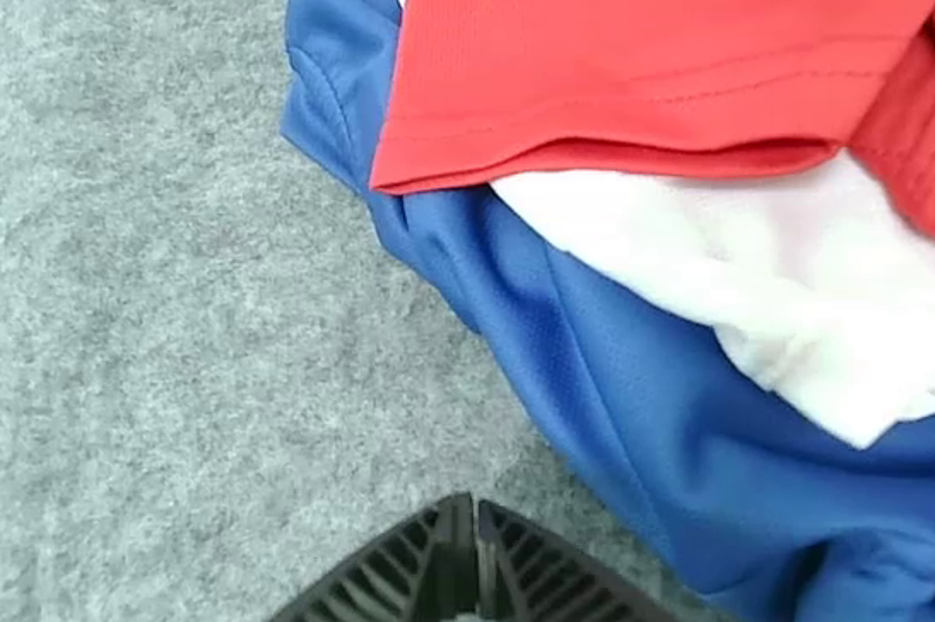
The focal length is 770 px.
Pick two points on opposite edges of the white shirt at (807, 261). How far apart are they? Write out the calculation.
Real size ~ 4.5 cm
Edge pixels: (737, 366), (867, 174)
Apparent size = sqrt((867 - 737)**2 + (366 - 174)**2) = 232 px
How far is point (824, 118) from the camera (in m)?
0.130
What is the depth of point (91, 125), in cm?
22.8
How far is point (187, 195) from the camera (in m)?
0.216
